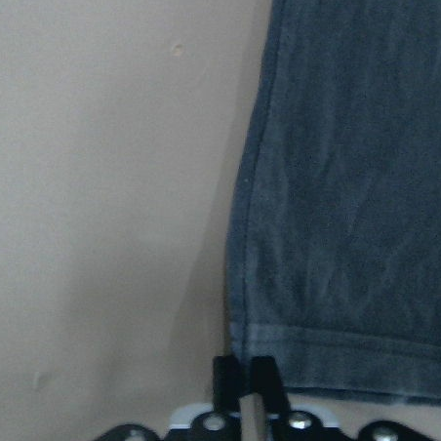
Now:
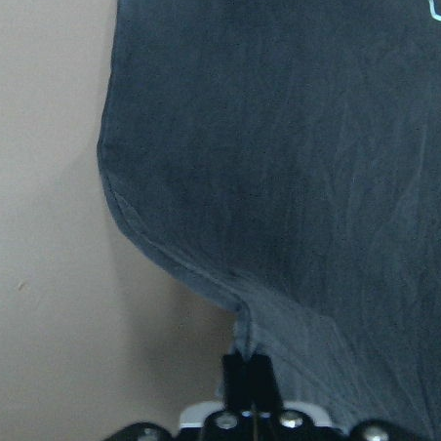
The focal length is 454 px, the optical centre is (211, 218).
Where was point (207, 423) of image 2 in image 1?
on the gripper
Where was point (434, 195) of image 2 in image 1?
out of view
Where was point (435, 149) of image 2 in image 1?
out of view
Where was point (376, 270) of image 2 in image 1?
out of view
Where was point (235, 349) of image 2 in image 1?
on the gripper
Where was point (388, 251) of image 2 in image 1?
out of view
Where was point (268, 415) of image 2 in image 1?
on the gripper
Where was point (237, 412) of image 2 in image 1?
on the gripper
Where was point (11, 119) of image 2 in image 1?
out of view
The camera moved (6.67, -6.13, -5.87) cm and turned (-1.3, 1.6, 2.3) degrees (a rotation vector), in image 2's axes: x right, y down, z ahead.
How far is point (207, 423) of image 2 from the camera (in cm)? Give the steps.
Same point in image 1: it moves with the camera, so can't triangulate
Depth by eye ≈ 11.2 cm
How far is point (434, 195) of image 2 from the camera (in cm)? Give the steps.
Same point in image 1: out of view, so can't triangulate
Depth by eye ≈ 30.8 cm
